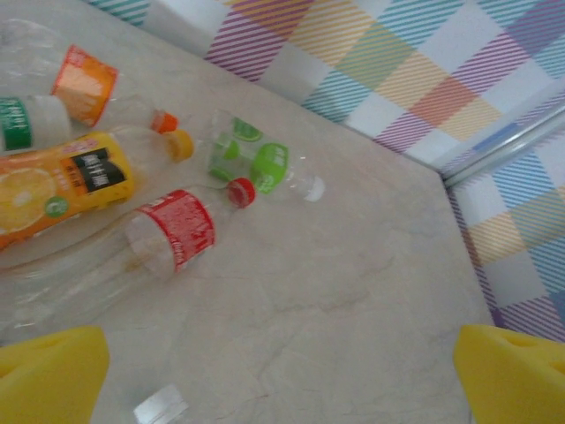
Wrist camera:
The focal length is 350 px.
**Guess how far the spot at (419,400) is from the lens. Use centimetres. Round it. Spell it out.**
forty-one centimetres

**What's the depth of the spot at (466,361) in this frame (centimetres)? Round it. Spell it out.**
nine centimetres

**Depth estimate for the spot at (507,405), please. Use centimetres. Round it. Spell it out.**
seven centimetres

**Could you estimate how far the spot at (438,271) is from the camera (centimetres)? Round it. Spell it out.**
fifty-seven centimetres

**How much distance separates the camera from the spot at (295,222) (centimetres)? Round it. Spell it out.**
forty-four centimetres

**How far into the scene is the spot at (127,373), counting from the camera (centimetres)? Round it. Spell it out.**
twenty-six centimetres

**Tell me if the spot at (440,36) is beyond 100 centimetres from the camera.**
no

